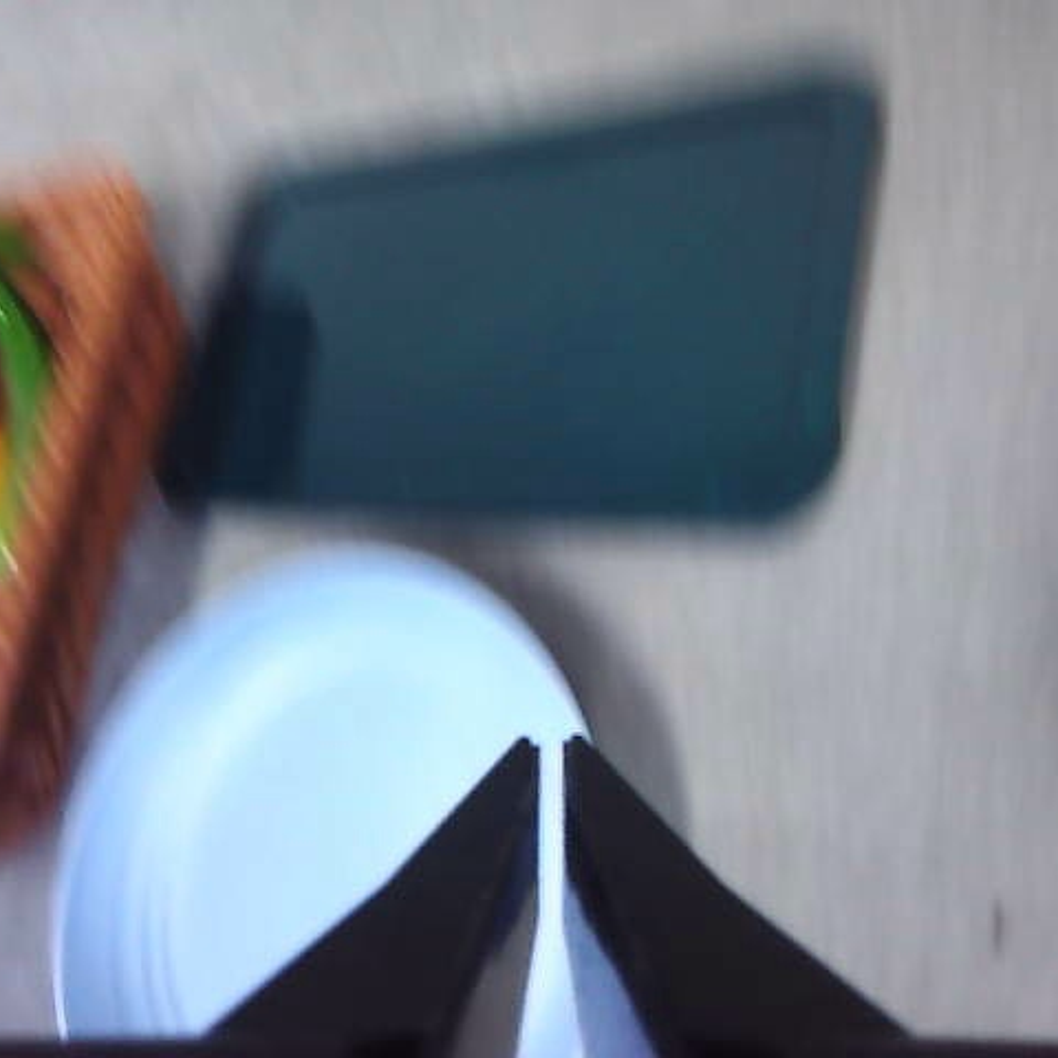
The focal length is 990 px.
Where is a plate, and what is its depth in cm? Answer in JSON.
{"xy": [311, 721], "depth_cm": 32.6}
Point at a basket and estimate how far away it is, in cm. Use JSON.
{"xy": [16, 638], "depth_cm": 33.8}
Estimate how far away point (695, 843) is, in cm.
25.8
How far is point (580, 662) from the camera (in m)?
0.289
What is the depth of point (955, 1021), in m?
0.220
